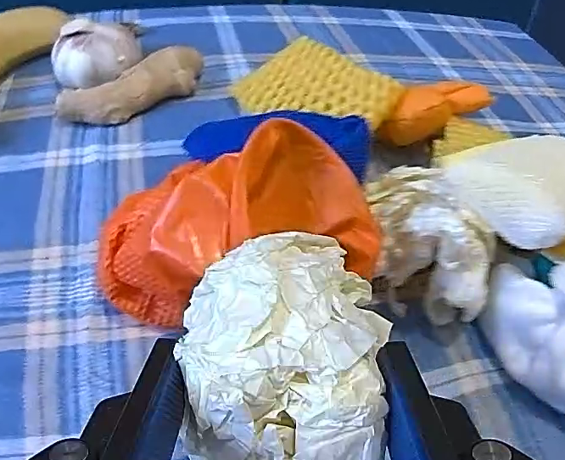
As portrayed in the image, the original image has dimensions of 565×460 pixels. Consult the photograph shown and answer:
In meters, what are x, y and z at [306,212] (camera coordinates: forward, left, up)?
(0.156, -0.007, 0.005)

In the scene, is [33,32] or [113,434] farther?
[33,32]

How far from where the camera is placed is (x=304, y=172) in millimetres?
160

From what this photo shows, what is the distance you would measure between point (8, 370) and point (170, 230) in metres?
0.081

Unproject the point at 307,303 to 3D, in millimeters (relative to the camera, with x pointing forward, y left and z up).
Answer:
(110, -5, -15)

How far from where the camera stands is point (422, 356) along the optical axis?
0.624ft

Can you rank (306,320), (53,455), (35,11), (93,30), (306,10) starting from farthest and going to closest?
1. (306,10)
2. (35,11)
3. (93,30)
4. (306,320)
5. (53,455)

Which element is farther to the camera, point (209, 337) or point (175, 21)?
point (175, 21)

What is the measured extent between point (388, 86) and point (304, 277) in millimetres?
159

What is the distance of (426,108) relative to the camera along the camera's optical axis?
24.5 cm

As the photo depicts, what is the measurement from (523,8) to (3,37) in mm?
774

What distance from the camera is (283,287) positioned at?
112mm

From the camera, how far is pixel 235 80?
31.0 centimetres

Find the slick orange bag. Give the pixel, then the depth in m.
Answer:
(239,215), 0.147 m

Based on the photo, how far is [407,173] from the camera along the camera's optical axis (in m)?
0.200

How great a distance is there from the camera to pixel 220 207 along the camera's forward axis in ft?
0.513

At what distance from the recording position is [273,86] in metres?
0.273
